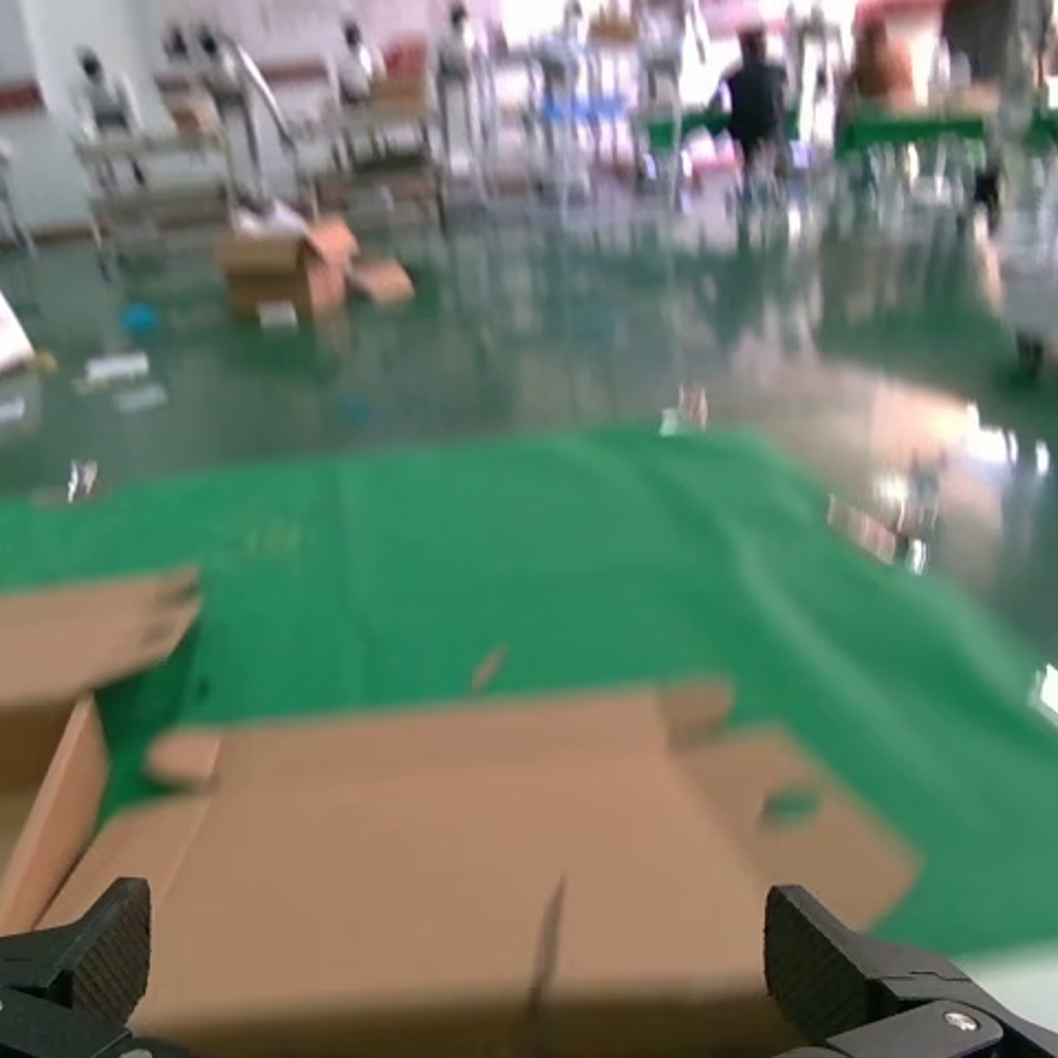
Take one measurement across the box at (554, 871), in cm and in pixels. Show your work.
Physical span ~ 32.8 cm
Edge pixels: (68, 877), (910, 867)
Span in the image = sqrt((910 - 68)**2 + (877 - 867)**2) = 842 px
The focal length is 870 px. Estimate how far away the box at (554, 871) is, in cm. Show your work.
Depth = focal length * physical span / span in the image = 870 * 32.8 / 842 = 33.9 cm
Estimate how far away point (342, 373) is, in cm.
364.2
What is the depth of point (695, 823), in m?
0.35
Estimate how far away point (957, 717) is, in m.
0.44
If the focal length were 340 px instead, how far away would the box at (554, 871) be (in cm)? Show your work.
Depth = focal length * physical span / span in the image = 340 * 32.8 / 842 = 13.2 cm
